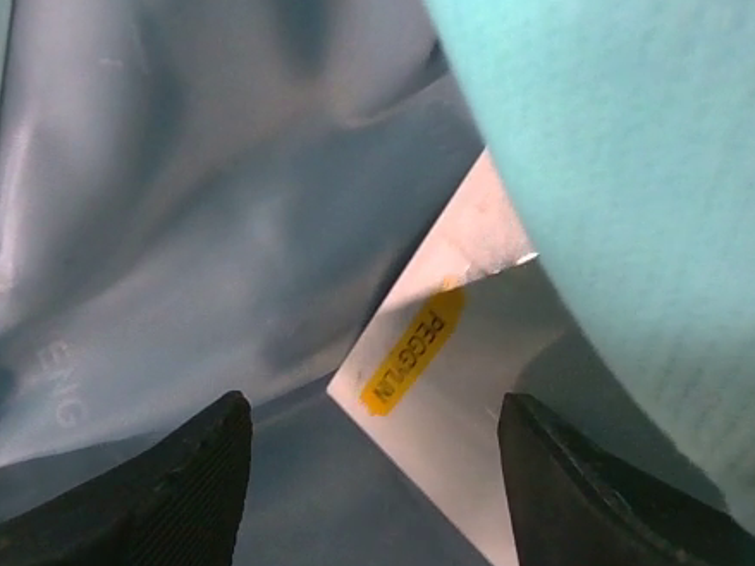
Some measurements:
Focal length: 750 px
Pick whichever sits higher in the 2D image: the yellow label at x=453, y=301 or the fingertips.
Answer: the yellow label at x=453, y=301
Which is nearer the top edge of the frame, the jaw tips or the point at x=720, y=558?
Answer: the jaw tips
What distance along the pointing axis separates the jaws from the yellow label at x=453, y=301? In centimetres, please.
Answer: 2.0
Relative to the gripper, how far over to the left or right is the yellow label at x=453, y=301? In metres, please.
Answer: 0.016 to the right
